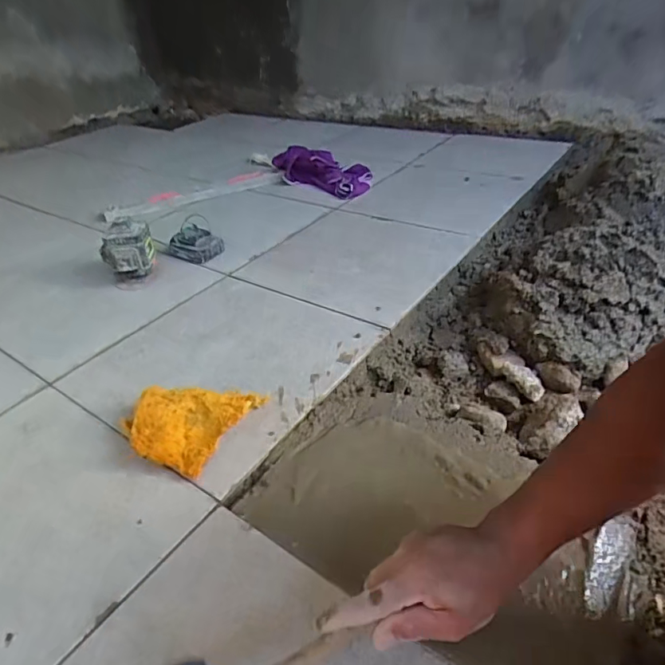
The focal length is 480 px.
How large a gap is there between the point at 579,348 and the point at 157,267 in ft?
2.746

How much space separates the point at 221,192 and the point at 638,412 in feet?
4.053

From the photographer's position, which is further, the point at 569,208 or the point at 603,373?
the point at 569,208

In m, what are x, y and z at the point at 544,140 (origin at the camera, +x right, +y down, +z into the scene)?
(0.733, -0.662, 1.655)

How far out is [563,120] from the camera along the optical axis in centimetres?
159.7

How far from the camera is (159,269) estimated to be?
3.408ft

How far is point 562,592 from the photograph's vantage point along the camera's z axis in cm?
46.4

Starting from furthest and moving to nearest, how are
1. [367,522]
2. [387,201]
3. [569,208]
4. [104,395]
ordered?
[387,201] → [569,208] → [104,395] → [367,522]

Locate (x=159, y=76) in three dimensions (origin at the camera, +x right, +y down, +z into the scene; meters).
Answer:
(-0.844, -1.244, 2.335)

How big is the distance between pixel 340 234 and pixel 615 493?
0.853 metres

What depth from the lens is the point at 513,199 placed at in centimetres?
137.4

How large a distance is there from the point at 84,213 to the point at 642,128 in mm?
1684

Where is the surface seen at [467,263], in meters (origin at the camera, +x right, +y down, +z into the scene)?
(0.290, -0.148, 1.029)

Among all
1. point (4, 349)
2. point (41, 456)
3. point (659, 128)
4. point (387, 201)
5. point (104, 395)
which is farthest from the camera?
point (659, 128)

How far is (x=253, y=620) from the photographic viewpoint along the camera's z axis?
46.6 centimetres

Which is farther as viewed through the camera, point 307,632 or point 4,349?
point 4,349

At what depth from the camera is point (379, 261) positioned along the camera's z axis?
1007 millimetres

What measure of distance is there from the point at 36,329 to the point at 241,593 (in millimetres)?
696

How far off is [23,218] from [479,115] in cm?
157.6

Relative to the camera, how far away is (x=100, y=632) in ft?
1.536

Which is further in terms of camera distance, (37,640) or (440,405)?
(440,405)

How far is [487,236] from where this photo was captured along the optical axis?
43.90 inches

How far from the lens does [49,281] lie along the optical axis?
1.078 meters
